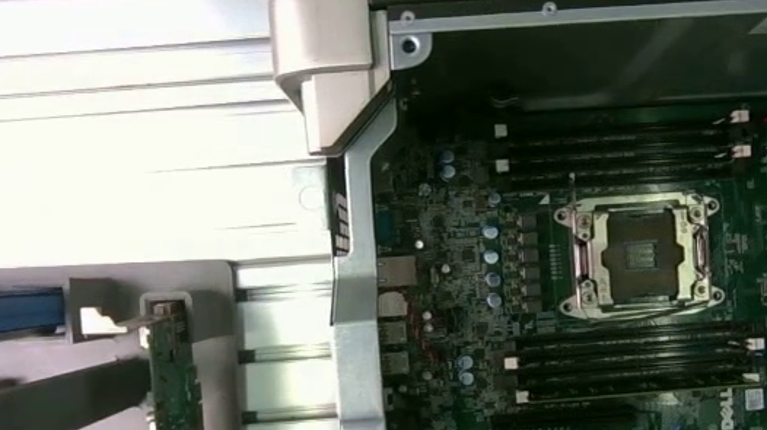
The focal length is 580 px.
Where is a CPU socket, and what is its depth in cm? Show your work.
Position in the image: (640, 257)
Edges: (573, 260), (707, 251)
Span in the image = √((707 − 573)² + (260 − 251)²) = 134 px
Actual span ≈ 8.3 cm
Depth = focal length × actual span ÷ span in the image = 580 × 8.3 ÷ 134 = 35.9 cm
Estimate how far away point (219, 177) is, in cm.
36.6
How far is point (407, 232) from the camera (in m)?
0.350
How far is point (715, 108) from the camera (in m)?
0.347
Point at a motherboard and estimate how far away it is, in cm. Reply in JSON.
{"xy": [620, 306], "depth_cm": 35.1}
